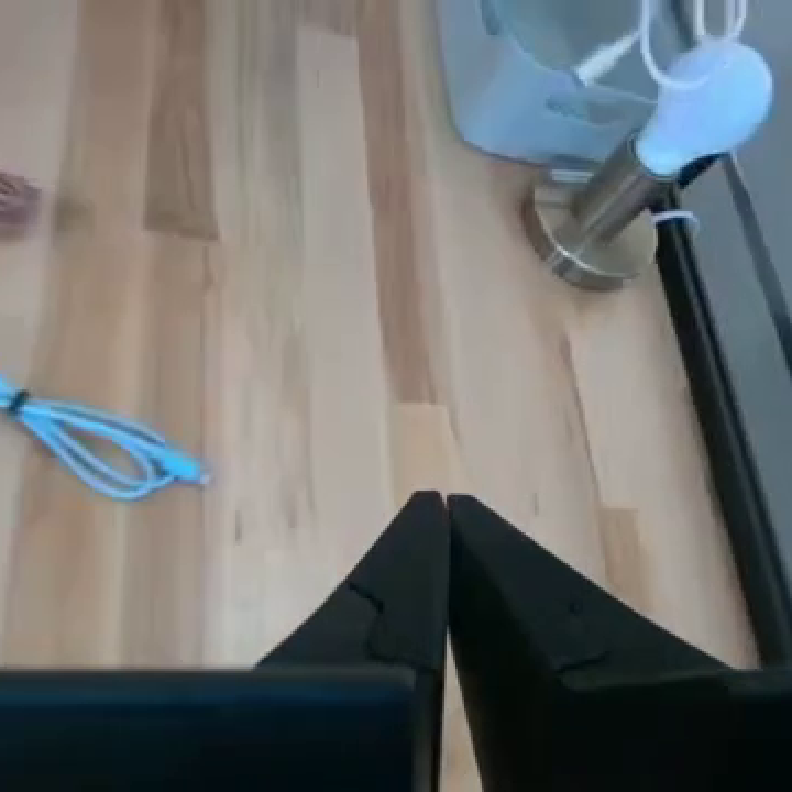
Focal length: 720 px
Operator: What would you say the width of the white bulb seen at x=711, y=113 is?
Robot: Approximately 5.5 centimetres.
